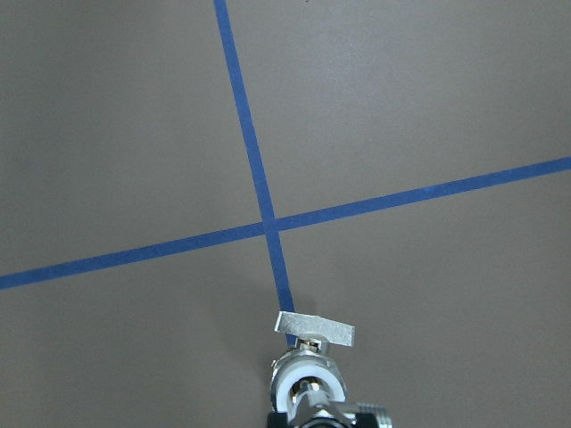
From where the picture was taken, pixel (241, 225) is about 32 centimeters away.
The distance between the lens and pixel (426, 369) is 30 centimeters.
The camera is separated from pixel (273, 166) by 33 centimeters.
A straight line from pixel (163, 320) to pixel (241, 225) would be 9 centimeters long.
From the lens, pixel (197, 323) is about 30 centimeters away.
